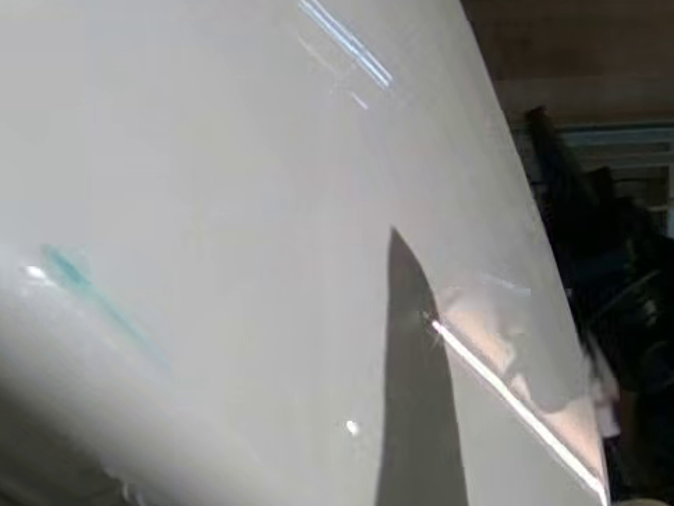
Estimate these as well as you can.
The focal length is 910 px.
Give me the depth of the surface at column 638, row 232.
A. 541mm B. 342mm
A
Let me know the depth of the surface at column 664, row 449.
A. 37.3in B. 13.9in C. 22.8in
C
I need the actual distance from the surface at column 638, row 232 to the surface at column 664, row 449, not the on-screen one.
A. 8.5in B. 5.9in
B
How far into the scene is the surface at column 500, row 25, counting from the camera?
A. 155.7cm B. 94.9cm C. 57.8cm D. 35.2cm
A
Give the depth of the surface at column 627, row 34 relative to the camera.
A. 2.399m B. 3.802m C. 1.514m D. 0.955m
C
